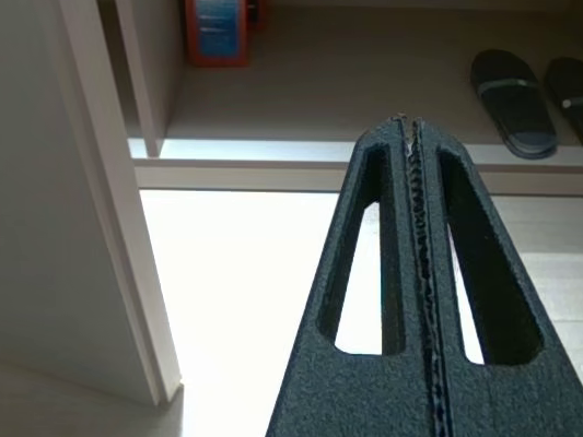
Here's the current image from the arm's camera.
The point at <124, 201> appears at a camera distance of 672 millimetres.
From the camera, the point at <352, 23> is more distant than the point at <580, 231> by 287 millimetres.
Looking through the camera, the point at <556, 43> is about 1298 millimetres away.
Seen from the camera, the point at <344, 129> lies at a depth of 1174 millimetres.
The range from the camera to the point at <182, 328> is 985 millimetres.
